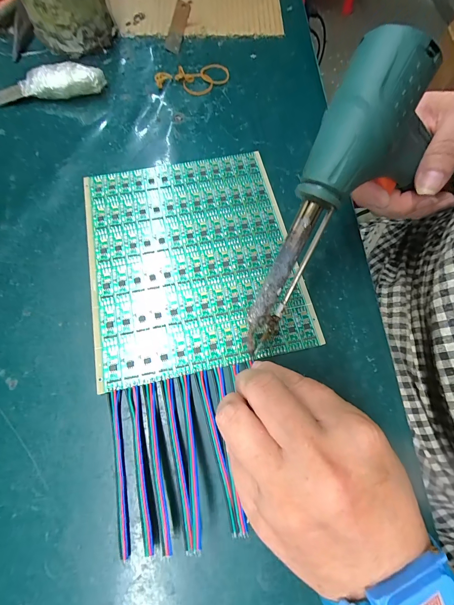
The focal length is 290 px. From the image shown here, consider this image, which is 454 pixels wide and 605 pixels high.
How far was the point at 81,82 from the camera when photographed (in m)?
0.287

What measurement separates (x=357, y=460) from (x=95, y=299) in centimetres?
19.9

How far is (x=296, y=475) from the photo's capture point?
0.119m

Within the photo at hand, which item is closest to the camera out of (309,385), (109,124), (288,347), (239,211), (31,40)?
(309,385)

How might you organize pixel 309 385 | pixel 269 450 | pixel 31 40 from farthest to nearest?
pixel 31 40, pixel 309 385, pixel 269 450

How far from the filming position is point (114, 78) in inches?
12.35

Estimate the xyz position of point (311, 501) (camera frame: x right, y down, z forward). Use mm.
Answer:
(34, 79, 114)

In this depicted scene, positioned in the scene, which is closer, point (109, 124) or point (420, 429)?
point (420, 429)

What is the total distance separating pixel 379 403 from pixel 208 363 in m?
0.122

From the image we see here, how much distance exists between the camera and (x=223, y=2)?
0.424m

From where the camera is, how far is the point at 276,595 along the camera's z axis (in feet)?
0.530

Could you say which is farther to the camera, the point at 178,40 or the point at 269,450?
the point at 178,40

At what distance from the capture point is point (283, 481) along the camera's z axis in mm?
121

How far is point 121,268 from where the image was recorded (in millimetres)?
232

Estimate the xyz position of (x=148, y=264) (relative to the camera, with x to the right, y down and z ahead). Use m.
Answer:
(-0.064, -0.031, 0.233)

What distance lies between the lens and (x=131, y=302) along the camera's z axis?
0.221 meters

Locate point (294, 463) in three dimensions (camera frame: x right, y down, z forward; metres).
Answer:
(0.028, 0.068, 0.121)

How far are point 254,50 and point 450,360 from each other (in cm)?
37.6

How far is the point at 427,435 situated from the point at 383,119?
0.221m

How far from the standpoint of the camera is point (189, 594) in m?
0.162

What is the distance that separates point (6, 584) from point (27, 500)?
0.133 ft

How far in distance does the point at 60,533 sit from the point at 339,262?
10.45 inches

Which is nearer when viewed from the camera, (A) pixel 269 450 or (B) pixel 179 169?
(A) pixel 269 450
